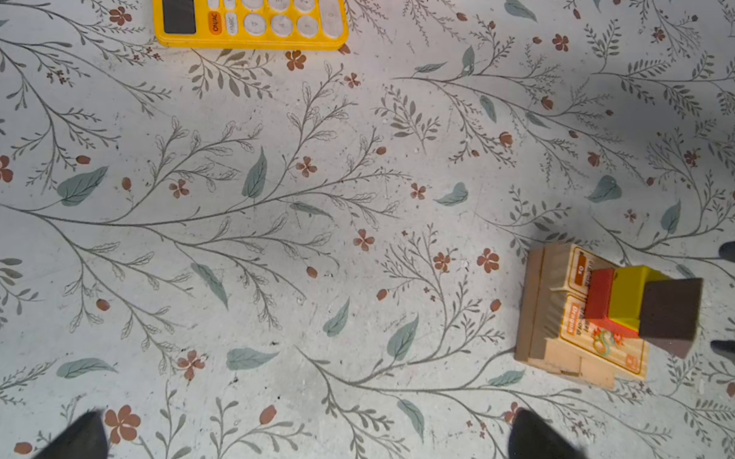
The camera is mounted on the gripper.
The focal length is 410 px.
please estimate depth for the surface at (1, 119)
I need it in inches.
Roughly 8.8in.
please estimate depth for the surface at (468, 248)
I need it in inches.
Roughly 12.2in.
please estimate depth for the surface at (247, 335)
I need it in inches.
Roughly 9.9in.
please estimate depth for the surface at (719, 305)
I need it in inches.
Roughly 14.5in.
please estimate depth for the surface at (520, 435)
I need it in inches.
Roughly 3.9in.
